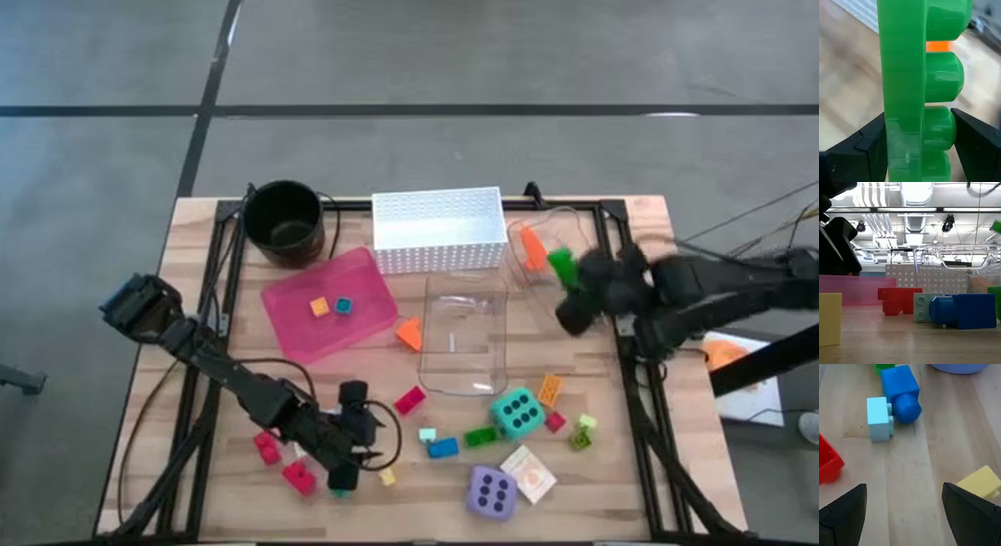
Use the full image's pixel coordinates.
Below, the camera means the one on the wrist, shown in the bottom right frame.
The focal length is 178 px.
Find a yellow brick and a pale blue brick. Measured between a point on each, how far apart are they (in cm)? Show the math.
Yellow brick: at (979, 483), depth ≈ 13.6 cm
Pale blue brick: at (878, 418), depth ≈ 16.2 cm
Difference in the image plane ≈ 9.7 cm
Depth difference = 16.2 - 13.6 = 2.6 cm
Total distance = sqrt(difference in the image plane^2 + depth difference^2) = sqrt(9.7^2 + 2.6^2) = 10.0 cm
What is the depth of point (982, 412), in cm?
20.3
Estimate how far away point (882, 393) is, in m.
0.215
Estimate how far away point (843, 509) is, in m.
0.070
